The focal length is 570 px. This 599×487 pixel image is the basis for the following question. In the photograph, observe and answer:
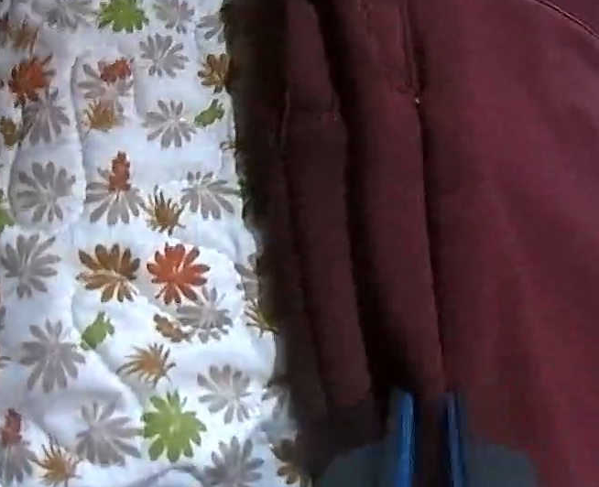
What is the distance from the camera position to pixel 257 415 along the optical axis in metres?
0.12

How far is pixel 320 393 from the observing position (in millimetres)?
119

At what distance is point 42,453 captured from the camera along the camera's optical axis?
0.09 metres

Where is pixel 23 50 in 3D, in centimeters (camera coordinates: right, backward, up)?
(-6.6, -11.3, 4.4)

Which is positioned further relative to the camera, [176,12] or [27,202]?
[176,12]

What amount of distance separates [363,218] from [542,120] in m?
0.09

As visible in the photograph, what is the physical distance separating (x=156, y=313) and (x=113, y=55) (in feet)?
0.20

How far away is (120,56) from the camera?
124 mm

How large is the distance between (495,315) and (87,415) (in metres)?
0.09

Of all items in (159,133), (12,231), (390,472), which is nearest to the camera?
(390,472)

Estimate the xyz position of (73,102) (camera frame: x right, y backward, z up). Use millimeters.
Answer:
(-52, -118, 32)

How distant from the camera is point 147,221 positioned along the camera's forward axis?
0.387ft

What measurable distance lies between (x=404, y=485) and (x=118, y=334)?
0.06 m

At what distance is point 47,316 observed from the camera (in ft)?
0.34

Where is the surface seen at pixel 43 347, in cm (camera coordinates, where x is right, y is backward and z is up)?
(-5.1, -10.0, -1.9)

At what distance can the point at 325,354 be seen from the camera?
0.383 ft

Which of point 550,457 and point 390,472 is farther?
point 550,457

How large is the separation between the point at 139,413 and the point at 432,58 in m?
0.11

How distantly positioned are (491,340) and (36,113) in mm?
116

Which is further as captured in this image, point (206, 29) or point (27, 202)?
point (206, 29)

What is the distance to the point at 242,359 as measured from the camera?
0.12 meters

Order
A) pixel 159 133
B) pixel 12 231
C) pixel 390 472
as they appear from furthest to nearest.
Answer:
pixel 159 133, pixel 12 231, pixel 390 472

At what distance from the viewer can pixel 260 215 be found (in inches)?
5.09
